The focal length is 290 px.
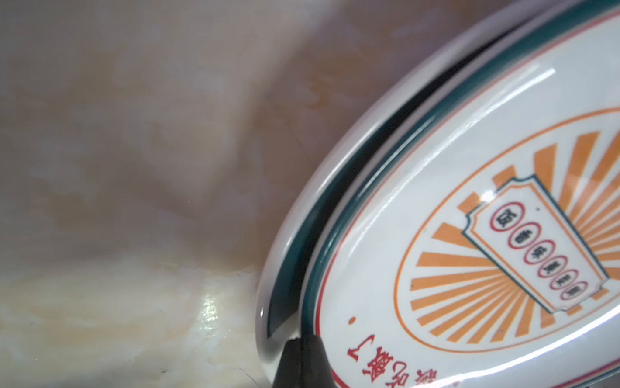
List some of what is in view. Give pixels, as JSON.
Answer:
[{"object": "dark-rimmed plate", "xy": [280, 298]}]

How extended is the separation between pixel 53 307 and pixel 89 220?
3.5 cm

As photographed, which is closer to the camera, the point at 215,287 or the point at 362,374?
the point at 215,287

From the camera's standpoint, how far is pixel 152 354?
112 mm

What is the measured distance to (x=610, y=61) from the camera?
0.074 m

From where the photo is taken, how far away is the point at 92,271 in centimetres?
8.6

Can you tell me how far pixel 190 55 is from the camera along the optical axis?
0.207 ft

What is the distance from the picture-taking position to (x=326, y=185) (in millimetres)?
81

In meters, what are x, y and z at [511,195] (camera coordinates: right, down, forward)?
(0.064, 0.000, 0.097)

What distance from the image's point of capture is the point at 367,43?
0.072m

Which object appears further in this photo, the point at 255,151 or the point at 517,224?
the point at 517,224

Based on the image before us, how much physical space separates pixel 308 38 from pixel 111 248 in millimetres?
77

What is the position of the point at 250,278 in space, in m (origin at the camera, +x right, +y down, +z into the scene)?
(-0.021, 0.028, 0.105)

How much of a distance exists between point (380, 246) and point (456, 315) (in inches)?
2.41

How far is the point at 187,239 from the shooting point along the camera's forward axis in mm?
89

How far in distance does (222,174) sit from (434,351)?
125 mm

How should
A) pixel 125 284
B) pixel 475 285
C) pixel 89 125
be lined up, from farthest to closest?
pixel 475 285 > pixel 125 284 > pixel 89 125

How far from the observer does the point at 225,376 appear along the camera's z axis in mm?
132
